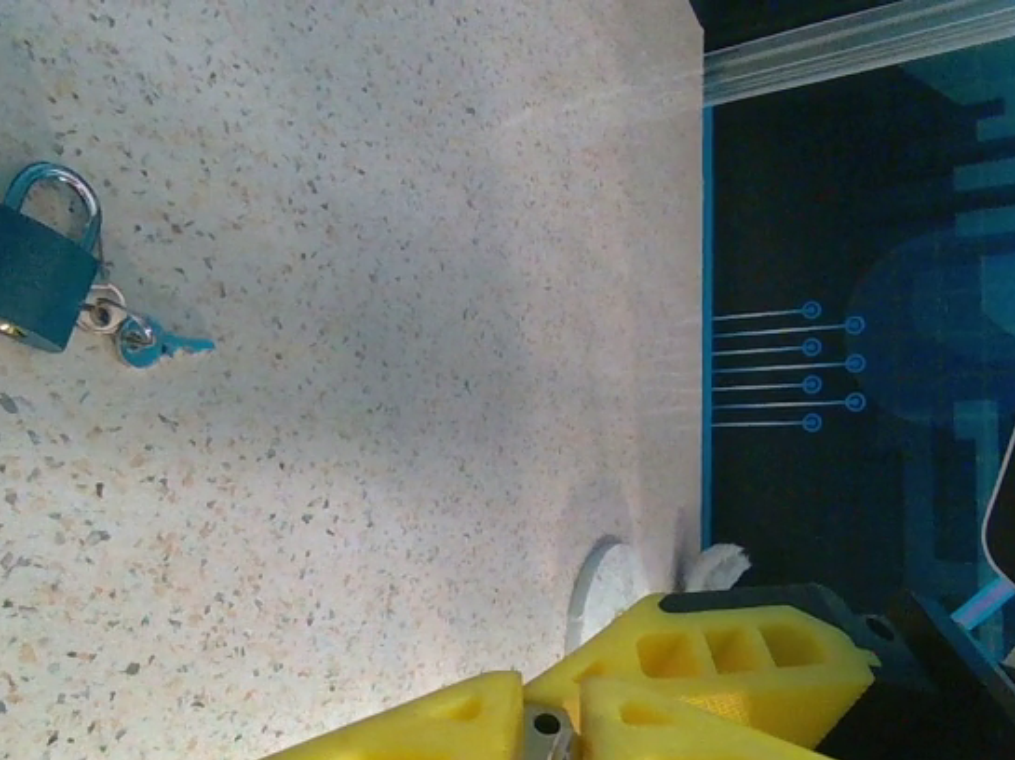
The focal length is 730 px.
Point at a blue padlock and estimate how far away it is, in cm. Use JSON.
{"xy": [21, 278], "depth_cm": 15.8}
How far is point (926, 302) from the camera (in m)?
0.66
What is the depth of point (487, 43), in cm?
35.2
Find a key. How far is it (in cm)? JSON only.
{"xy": [144, 343], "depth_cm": 19.0}
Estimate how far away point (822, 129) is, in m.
0.71
